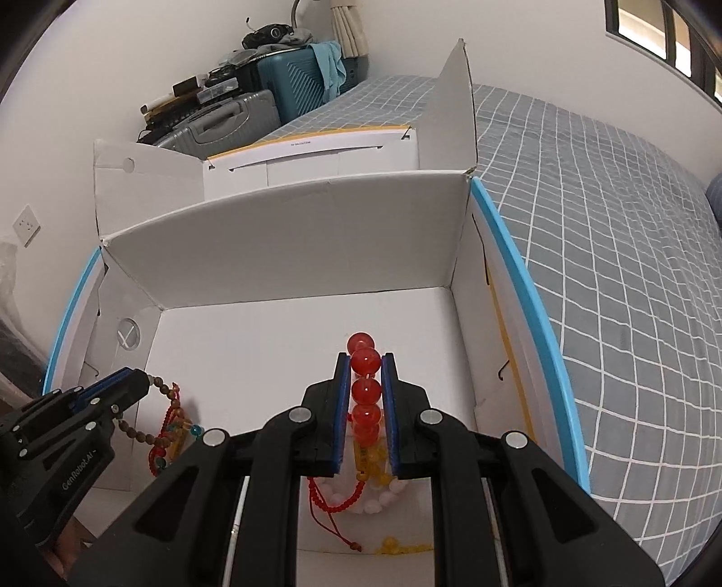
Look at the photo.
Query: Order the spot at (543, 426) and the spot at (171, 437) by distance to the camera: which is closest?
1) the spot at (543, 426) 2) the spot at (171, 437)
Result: 1)
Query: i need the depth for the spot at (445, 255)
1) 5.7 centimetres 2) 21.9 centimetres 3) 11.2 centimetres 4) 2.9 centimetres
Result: 2)
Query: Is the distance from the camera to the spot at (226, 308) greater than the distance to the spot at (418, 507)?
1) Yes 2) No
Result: 1)
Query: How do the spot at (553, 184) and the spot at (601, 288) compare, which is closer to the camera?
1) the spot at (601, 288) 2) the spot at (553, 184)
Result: 1)
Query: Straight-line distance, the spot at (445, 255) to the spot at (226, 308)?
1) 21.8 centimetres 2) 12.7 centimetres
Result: 1)
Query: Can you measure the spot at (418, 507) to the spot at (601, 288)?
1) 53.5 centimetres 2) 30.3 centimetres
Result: 2)
